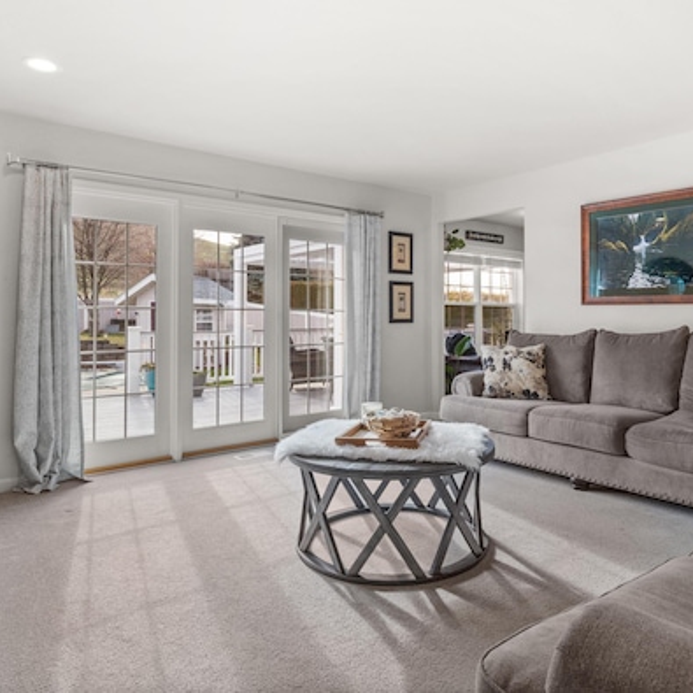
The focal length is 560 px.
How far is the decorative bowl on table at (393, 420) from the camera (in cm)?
254.1
